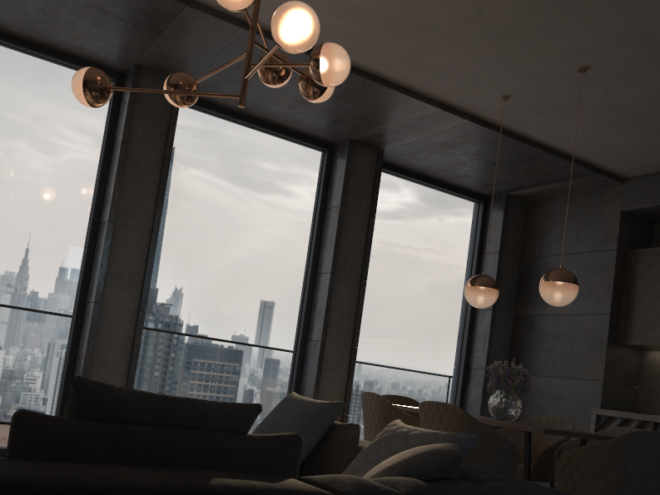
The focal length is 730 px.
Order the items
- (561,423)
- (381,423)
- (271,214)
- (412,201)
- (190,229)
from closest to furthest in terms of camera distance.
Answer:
(381,423) < (561,423) < (190,229) < (271,214) < (412,201)

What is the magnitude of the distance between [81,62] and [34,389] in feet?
8.07

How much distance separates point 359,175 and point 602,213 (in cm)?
230

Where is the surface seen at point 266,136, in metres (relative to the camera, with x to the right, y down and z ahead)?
(-0.55, -0.95, 6.52)

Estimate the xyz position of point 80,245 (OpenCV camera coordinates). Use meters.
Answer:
(-1.88, -0.01, 5.62)

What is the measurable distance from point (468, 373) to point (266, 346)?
227 cm

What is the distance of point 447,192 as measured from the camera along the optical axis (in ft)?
24.6

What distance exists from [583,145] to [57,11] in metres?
4.04

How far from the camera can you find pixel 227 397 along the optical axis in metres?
6.10

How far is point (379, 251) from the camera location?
7019 millimetres

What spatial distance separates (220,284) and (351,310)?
1.17 meters

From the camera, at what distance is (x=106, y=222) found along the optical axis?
549 cm

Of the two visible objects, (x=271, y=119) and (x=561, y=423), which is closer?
(x=561, y=423)

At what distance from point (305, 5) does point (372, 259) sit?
426 cm

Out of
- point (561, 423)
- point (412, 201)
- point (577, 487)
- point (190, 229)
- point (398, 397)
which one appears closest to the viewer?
point (577, 487)

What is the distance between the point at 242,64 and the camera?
539 centimetres

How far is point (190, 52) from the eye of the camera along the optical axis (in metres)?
5.34

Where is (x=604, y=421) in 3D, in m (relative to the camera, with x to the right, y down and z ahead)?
(2.36, 1.49, 6.12)

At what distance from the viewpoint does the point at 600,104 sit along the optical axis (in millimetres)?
5249

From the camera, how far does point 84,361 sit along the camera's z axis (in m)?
5.26

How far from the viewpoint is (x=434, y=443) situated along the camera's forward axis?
2782 millimetres

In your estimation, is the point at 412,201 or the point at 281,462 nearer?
the point at 281,462
